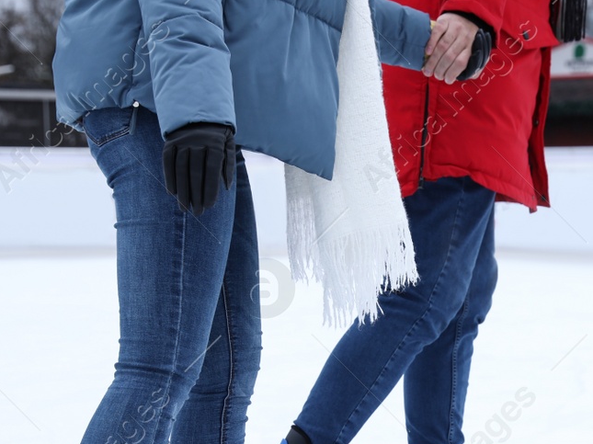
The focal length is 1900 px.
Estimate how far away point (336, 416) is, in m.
3.467
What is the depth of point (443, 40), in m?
3.186
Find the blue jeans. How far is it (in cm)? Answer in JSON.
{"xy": [167, 350], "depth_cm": 279.2}
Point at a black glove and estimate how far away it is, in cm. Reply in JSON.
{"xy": [199, 164], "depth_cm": 261.2}
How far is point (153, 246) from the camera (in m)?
2.768
